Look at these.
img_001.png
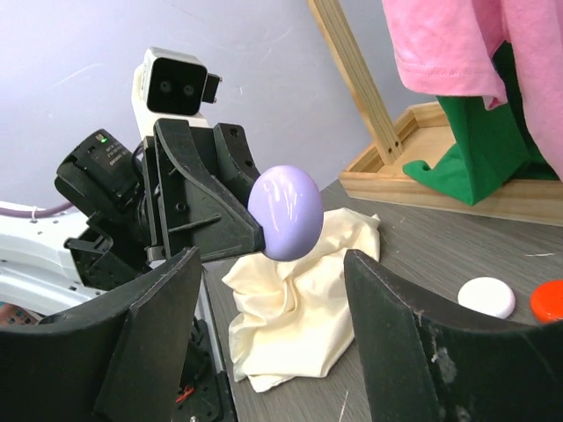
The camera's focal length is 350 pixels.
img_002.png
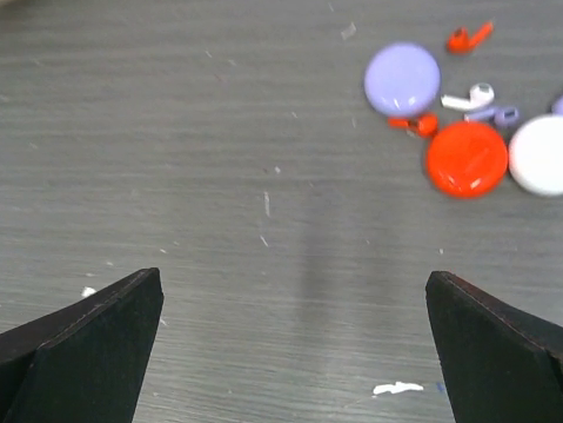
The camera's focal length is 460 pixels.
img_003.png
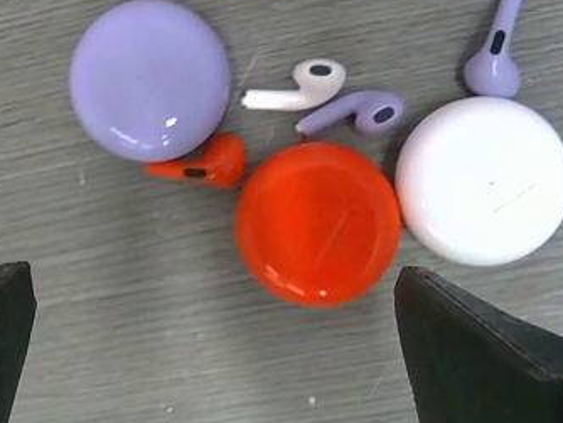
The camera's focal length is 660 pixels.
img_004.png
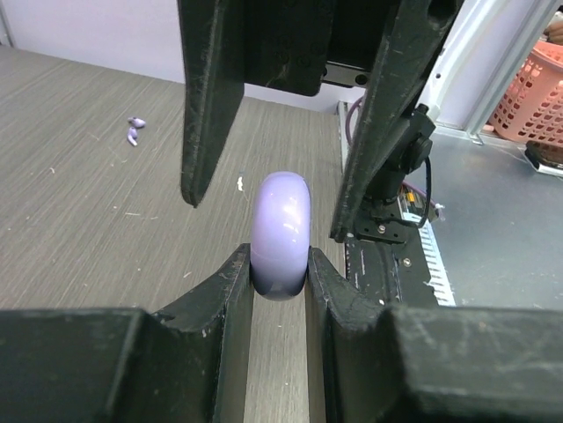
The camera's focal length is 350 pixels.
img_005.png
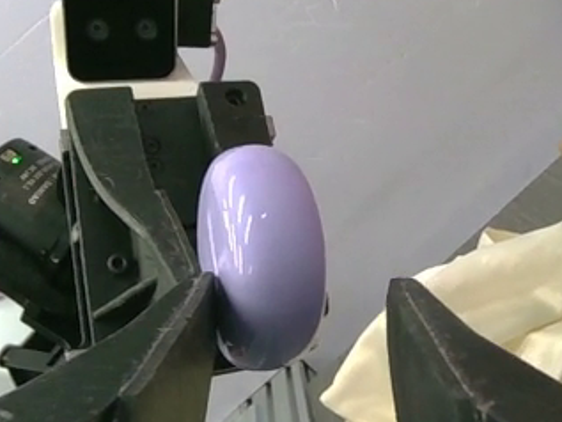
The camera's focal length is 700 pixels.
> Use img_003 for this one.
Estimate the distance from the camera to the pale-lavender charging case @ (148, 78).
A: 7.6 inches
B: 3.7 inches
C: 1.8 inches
A
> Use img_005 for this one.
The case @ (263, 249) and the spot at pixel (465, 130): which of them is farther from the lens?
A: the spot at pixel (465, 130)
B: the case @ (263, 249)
A
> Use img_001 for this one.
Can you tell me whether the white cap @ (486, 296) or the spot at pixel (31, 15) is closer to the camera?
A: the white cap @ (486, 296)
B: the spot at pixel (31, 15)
A
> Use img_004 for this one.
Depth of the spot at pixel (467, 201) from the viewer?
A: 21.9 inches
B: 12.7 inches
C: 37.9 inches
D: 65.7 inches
A
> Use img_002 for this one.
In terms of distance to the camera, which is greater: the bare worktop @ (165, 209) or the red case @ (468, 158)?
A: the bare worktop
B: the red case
A
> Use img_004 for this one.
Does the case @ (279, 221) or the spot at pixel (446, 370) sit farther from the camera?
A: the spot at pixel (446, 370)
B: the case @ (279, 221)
B
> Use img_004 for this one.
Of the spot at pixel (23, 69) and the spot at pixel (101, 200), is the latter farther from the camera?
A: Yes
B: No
B
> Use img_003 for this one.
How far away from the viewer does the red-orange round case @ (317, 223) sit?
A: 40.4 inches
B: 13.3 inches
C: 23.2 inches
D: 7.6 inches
D
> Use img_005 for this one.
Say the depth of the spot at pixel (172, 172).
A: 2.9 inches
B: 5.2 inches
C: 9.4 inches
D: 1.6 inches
C
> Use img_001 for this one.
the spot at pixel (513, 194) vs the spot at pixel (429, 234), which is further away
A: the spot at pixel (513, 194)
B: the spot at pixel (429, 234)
B
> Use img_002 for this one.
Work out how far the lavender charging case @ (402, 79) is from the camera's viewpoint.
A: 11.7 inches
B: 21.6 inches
A
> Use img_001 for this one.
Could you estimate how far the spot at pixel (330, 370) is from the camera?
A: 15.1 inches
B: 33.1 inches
A
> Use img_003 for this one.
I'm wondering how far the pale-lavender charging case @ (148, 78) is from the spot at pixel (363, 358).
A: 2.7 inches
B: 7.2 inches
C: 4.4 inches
C
